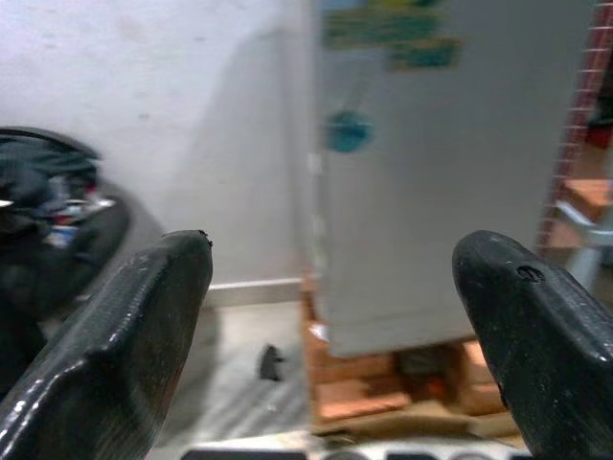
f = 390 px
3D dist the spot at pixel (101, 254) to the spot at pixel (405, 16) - 0.759 m
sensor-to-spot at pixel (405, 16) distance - 0.525 m
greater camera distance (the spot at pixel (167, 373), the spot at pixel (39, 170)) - The spot at pixel (39, 170)
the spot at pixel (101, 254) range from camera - 0.857 m
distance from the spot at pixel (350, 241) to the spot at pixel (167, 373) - 0.623 m
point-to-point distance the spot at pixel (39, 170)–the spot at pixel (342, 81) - 0.724 m
